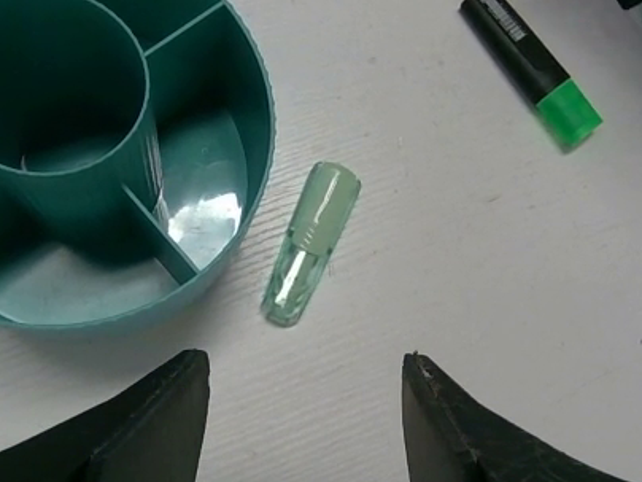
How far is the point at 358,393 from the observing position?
31.4 cm

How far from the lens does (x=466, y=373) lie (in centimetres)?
32.9

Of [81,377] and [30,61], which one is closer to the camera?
[30,61]

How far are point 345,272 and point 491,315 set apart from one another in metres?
0.085

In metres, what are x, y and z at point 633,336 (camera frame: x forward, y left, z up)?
(0.356, -0.182, -0.055)

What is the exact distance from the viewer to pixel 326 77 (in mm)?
349

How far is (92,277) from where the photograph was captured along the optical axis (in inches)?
11.41

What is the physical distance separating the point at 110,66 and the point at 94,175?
0.051 metres

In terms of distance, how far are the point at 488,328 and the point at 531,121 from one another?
12.6 cm

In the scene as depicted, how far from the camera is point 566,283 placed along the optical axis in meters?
0.354

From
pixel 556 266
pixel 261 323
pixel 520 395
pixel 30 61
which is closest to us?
pixel 30 61

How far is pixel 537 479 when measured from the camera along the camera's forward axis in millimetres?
72

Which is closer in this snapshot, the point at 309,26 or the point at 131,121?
the point at 131,121

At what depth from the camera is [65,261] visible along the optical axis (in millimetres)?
288

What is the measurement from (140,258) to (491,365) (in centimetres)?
19.1

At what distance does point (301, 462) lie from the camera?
0.301m

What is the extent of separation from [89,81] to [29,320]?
4.42 inches

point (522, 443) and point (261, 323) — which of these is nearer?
point (522, 443)

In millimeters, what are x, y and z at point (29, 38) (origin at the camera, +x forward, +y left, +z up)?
(216, 98, 68)

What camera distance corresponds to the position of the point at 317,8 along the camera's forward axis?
14.07 inches

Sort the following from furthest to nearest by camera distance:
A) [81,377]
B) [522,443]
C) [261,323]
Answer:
1. [261,323]
2. [81,377]
3. [522,443]

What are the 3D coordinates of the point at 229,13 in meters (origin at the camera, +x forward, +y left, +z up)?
(0.241, 0.034, 0.085)
